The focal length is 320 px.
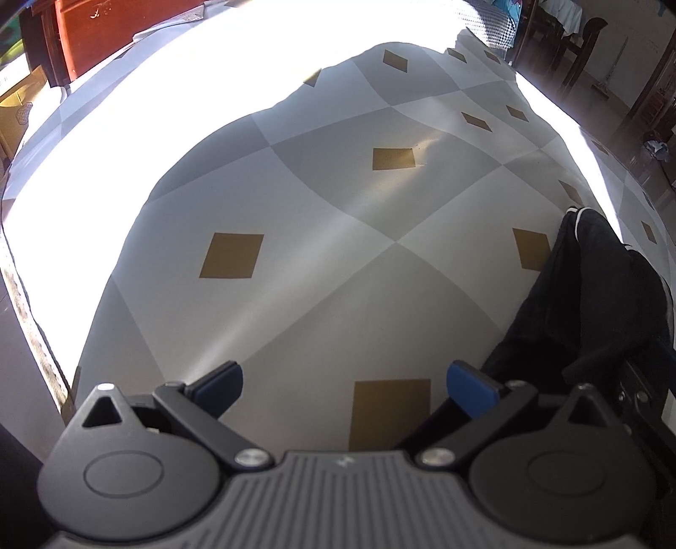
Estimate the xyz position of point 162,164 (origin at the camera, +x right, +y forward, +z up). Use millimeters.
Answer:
(-166, 234, 115)

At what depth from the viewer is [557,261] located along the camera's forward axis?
217 mm

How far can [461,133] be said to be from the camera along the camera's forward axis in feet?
1.112

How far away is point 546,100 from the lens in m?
0.545

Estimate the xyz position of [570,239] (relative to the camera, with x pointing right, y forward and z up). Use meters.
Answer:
(0.208, 0.234, 0.048)

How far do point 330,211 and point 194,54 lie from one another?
0.828ft

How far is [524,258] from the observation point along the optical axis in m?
0.227

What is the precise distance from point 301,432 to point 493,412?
0.356 feet

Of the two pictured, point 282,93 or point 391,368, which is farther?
point 282,93

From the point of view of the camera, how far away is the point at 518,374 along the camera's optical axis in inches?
6.57

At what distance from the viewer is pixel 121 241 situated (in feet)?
0.696

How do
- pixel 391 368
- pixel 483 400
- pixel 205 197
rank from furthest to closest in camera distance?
1. pixel 205 197
2. pixel 391 368
3. pixel 483 400

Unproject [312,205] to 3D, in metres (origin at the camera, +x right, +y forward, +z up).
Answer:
(-0.029, 0.264, 0.074)

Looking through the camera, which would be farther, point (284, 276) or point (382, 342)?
point (284, 276)

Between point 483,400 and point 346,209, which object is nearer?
point 483,400

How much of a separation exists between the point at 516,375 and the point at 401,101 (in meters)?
0.375

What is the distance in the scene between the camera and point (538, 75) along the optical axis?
65.55 inches

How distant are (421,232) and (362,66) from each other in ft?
1.004

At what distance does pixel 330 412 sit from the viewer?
159 mm

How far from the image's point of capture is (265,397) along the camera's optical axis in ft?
0.549

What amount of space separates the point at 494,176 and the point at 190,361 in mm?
322

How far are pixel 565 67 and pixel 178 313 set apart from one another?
331.2cm

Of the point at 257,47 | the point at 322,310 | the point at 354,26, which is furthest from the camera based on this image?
the point at 354,26
